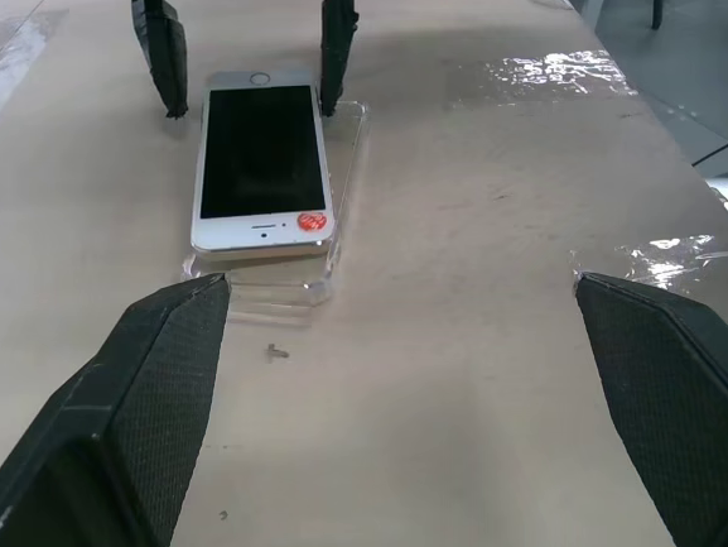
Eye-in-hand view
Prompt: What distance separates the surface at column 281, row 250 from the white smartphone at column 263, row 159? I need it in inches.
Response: 2 inches

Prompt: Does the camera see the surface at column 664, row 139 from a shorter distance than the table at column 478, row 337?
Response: no

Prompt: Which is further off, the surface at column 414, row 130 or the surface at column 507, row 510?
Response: the surface at column 414, row 130

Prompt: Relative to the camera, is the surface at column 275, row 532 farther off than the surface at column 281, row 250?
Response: no

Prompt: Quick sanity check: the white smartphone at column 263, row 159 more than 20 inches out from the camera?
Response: no

